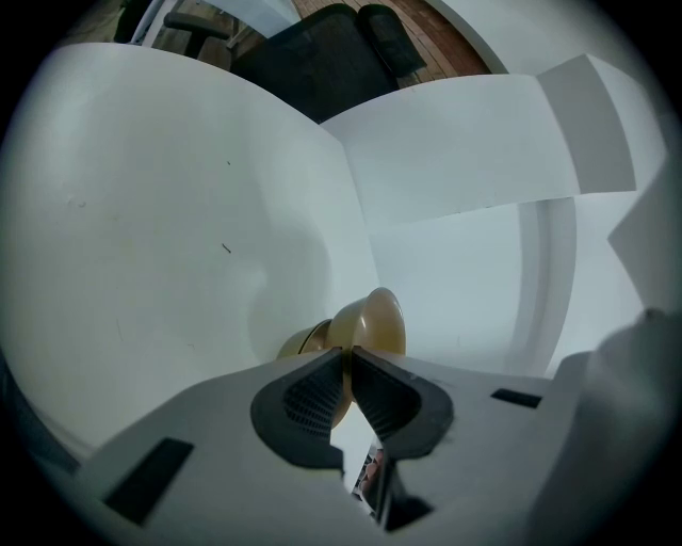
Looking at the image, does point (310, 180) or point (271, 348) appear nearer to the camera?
point (271, 348)

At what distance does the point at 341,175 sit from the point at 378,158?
136 mm

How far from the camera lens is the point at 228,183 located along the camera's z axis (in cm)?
11.9

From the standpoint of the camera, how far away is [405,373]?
0.067 meters

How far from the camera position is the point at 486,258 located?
497 millimetres

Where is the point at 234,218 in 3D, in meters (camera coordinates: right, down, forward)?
(-0.096, -0.046, 0.125)

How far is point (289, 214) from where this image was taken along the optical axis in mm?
190

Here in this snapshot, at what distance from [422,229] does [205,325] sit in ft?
1.571

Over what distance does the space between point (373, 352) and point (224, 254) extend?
13.5 cm

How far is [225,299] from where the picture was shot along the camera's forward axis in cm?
11.0

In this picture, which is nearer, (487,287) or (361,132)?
(361,132)

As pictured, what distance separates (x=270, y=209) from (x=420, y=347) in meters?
0.849

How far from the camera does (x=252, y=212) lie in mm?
142

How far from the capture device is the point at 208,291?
0.099m

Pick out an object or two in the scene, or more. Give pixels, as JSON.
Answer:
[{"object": "bowl", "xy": [376, 317]}]

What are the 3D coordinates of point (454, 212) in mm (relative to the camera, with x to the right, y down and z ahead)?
(295, -150, 363)

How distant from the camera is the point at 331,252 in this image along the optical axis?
0.897ft
